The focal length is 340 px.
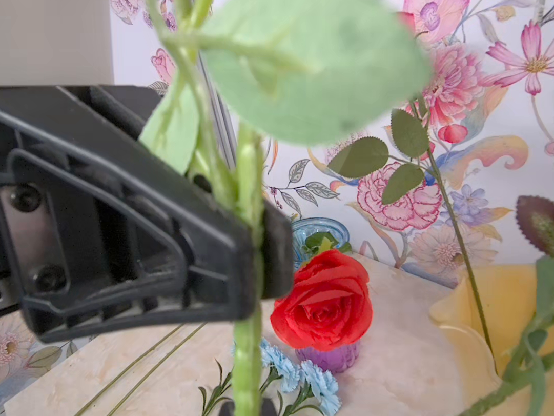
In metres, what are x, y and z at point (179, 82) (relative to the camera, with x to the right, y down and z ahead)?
(-0.019, -0.022, 0.065)

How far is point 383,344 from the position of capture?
0.580 m

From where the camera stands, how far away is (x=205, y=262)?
59mm

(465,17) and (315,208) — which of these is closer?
(465,17)

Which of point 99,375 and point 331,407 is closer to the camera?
point 331,407

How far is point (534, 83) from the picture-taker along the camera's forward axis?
17.88 inches

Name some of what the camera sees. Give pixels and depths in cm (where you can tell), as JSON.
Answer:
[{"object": "yellow vase", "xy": [511, 317]}, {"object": "stem", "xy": [247, 371]}, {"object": "red rose", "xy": [324, 302], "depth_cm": 25.6}]

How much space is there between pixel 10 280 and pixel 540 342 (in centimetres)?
21.5

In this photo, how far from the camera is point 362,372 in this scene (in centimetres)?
54.2

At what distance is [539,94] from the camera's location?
0.455 metres

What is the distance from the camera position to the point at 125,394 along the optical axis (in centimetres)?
58.0

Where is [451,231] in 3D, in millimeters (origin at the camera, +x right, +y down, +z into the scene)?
(289, 38, 607)

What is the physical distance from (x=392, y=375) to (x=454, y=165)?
314 mm

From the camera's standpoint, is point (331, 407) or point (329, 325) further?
point (331, 407)

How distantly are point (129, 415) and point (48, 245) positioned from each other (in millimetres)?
591

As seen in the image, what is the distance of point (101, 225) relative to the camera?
8.8 centimetres

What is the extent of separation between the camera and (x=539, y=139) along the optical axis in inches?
18.65

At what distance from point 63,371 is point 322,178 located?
65.9cm
